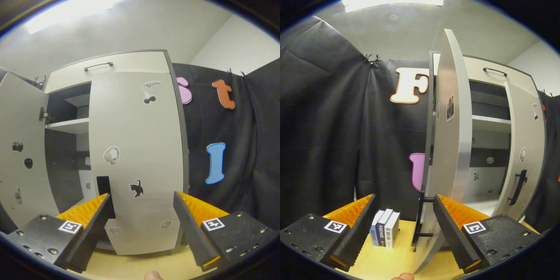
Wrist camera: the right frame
* **measured distance point (x=315, y=131) to point (x=344, y=151) (centimetres):** 19
* **more distant: point (x=435, y=52) or point (x=315, y=131):** point (x=435, y=52)
* **camera-to-point (x=344, y=151) distance (centimetres):** 48
* **viewer distance to point (x=364, y=89) (centimetres):** 63
* **point (x=324, y=128) depth from viewpoint (centimetres):** 36
